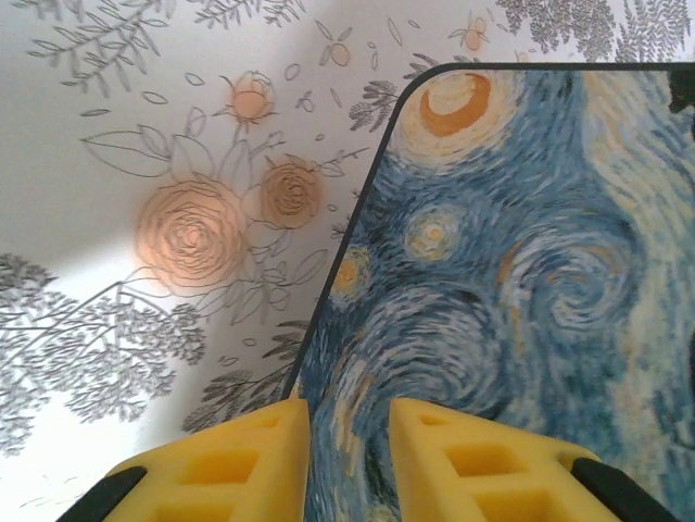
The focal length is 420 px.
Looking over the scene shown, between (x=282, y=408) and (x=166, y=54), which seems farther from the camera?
(x=166, y=54)

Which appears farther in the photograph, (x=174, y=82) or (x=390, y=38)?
(x=390, y=38)

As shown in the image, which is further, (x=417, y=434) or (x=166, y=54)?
(x=166, y=54)

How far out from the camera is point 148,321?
14.5 centimetres

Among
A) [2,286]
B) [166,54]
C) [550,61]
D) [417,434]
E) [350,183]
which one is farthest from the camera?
[550,61]

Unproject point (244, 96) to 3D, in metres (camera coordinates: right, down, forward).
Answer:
(-0.040, -0.062, 0.159)

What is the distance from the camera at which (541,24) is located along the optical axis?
262 mm

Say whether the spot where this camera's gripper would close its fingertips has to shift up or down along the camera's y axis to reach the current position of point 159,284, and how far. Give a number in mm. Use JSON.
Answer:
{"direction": "up", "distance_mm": 26}

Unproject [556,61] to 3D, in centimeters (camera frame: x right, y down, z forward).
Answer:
(13.7, -13.3, 27.9)

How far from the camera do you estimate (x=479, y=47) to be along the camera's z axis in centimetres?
23.1

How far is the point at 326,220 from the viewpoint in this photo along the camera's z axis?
18.3 cm

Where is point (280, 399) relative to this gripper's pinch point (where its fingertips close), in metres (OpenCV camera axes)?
(-0.031, 0.022, 0.080)

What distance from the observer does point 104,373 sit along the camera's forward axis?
0.139 m

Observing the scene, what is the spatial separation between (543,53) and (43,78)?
0.268m

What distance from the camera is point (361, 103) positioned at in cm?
18.9

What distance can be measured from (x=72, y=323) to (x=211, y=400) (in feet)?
0.182

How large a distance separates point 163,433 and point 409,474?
4.40 inches

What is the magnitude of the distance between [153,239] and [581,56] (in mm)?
304

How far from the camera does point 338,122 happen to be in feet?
0.600

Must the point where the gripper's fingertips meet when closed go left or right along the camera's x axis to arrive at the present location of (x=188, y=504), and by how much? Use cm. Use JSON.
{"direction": "left", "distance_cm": 2.4}

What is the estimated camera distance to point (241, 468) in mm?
70

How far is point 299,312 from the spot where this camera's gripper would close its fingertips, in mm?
89

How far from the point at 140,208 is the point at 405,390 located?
10.5 cm

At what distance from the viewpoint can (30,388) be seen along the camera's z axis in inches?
5.02

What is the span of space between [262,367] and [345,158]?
0.096 meters

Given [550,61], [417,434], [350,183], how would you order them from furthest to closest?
[550,61] > [350,183] > [417,434]

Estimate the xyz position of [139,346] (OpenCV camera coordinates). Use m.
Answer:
(-0.073, 0.029, 0.144)
